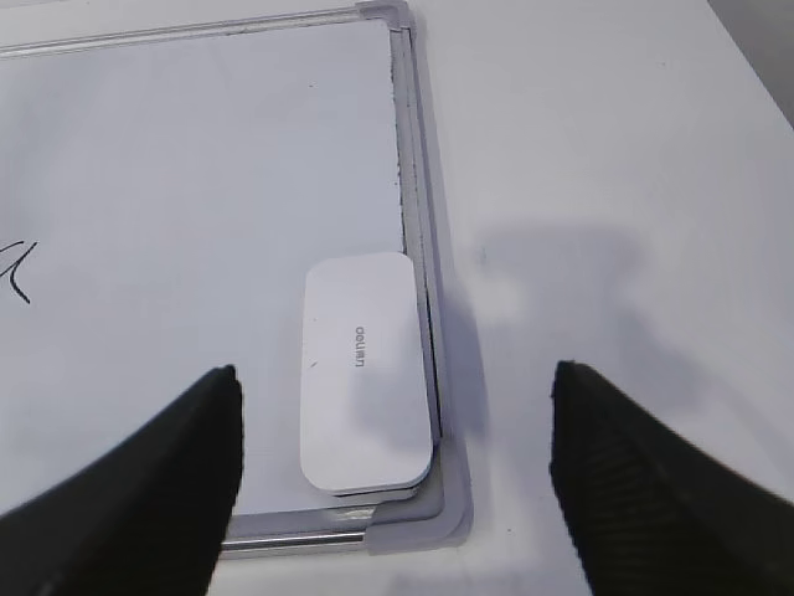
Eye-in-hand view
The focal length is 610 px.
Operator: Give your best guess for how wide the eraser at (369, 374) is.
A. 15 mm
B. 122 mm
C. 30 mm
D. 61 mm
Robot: D
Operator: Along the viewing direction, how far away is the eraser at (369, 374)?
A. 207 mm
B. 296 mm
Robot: B
